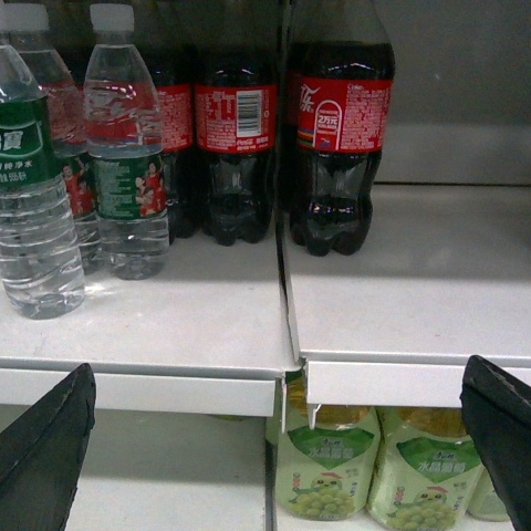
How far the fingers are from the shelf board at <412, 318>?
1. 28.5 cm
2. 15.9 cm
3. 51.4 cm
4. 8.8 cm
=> 1
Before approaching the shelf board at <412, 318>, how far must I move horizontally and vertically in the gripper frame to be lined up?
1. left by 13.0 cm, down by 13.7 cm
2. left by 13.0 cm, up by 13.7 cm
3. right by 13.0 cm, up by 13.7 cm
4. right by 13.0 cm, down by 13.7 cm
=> 4
